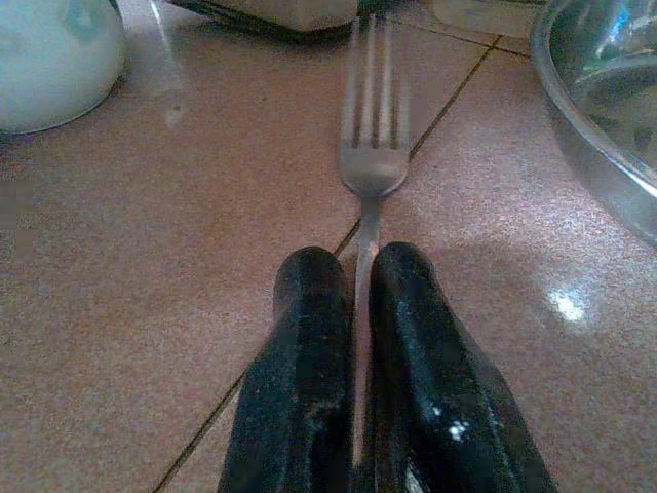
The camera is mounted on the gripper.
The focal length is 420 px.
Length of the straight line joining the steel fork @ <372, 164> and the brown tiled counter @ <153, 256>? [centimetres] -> About 7.2 centimeters.
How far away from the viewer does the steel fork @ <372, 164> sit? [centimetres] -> About 13.1 centimeters.
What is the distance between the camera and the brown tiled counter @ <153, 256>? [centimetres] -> About 11.9 centimeters.
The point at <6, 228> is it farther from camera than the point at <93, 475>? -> Yes.
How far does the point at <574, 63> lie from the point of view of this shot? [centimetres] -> About 13.7 centimeters.
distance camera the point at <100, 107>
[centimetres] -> About 15.8 centimeters.
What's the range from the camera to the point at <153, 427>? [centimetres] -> About 9.3 centimeters.
